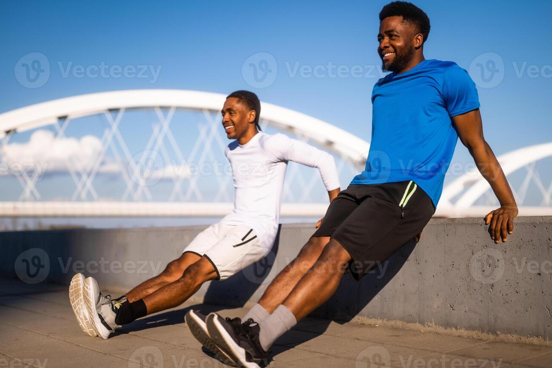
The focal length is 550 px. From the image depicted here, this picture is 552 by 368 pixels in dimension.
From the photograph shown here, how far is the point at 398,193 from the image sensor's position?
127 inches

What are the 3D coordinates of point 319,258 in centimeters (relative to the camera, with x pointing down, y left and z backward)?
(40, -23, -298)

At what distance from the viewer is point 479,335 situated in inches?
146

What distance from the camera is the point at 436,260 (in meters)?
4.00

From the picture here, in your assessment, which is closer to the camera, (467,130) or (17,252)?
(467,130)

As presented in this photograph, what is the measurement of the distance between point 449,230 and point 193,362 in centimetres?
199

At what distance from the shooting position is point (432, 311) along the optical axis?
400cm

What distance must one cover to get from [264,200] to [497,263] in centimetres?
179

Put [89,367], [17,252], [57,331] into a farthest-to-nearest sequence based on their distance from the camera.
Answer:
1. [17,252]
2. [57,331]
3. [89,367]

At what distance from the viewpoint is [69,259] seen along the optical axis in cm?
856

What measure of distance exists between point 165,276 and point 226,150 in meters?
1.27

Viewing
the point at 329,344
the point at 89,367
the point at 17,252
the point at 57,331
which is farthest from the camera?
the point at 17,252

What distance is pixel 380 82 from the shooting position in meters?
3.72

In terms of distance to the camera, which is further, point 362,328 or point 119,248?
point 119,248

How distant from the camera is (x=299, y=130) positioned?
29.9 m

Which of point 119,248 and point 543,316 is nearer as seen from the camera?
point 543,316

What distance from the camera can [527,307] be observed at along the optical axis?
348 cm

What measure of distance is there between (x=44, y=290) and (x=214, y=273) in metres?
4.63

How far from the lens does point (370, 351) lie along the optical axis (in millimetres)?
3446

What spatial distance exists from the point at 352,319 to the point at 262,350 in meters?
1.95

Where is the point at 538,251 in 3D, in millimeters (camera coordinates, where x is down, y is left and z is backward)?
(427, -1650, -3432)

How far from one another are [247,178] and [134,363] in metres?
1.77

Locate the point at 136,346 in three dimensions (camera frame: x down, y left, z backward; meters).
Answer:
(1.09, 0.93, -3.71)
